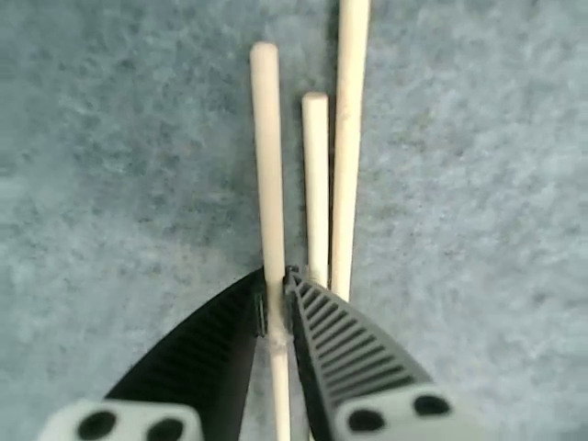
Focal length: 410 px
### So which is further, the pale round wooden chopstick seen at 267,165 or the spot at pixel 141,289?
the spot at pixel 141,289

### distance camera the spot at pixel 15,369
17.6 cm

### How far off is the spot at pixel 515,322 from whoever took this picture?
13.7 cm

